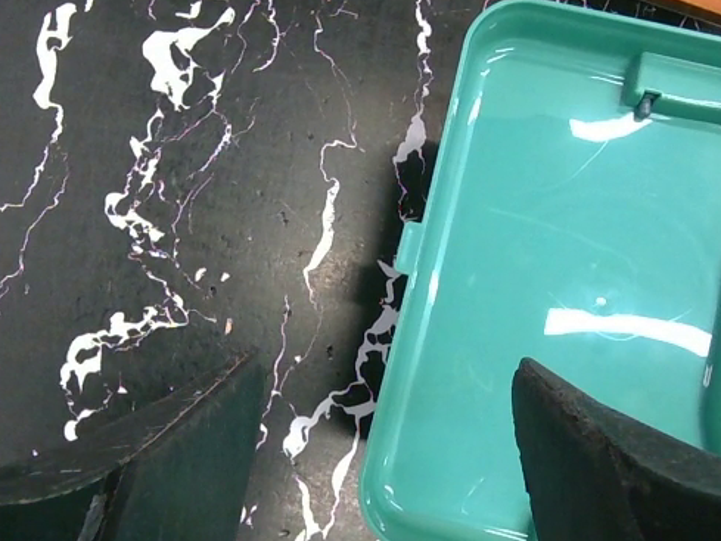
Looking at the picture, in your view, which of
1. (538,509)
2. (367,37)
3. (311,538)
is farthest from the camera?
(367,37)

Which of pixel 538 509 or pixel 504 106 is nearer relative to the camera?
pixel 538 509

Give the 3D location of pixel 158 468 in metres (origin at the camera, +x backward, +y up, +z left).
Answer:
(-0.085, -0.029, 0.030)

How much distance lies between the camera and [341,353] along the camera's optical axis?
0.289 meters

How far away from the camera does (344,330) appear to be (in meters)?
0.290

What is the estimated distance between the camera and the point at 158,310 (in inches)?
10.95

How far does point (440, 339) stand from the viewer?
0.222 meters

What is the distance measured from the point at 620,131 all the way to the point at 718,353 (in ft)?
0.318

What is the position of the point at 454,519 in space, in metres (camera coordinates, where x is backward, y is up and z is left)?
(-0.215, -0.095, -0.036)

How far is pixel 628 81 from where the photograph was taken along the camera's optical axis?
0.764 ft

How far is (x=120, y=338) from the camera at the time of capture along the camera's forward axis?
275mm

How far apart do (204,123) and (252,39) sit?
50 millimetres

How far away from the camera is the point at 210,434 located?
0.108 m

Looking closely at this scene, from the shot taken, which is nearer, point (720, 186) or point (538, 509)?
point (538, 509)

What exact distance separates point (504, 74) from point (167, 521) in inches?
8.26

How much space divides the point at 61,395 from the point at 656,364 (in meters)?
0.260

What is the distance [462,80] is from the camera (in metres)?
0.224

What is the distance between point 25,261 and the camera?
27.2 centimetres

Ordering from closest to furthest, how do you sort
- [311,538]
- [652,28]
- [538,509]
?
[538,509], [652,28], [311,538]

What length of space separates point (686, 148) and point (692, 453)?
0.615ft

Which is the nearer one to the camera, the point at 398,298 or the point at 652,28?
the point at 652,28

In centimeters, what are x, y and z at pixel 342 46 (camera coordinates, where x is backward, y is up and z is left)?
(-30.4, 11.5, 0.9)

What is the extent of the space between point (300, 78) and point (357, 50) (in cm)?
3.4
